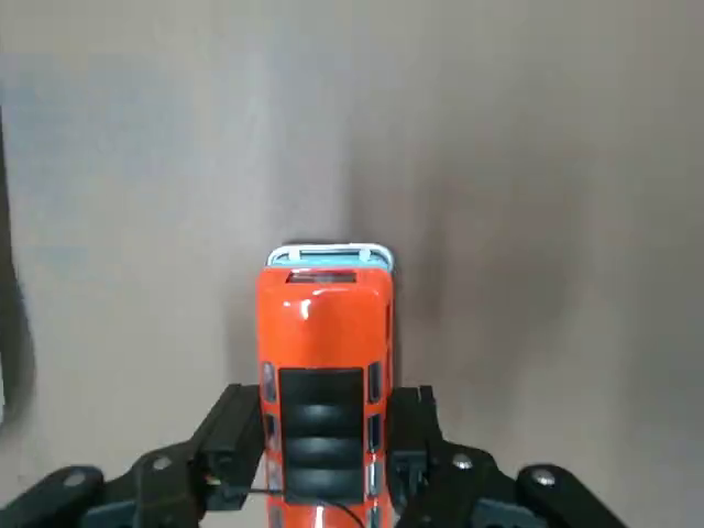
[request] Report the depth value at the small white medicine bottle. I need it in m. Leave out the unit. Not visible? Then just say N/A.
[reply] N/A
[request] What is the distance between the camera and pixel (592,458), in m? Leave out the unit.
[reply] 0.192
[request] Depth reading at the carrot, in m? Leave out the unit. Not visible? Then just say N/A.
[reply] N/A
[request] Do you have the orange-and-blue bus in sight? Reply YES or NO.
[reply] YES
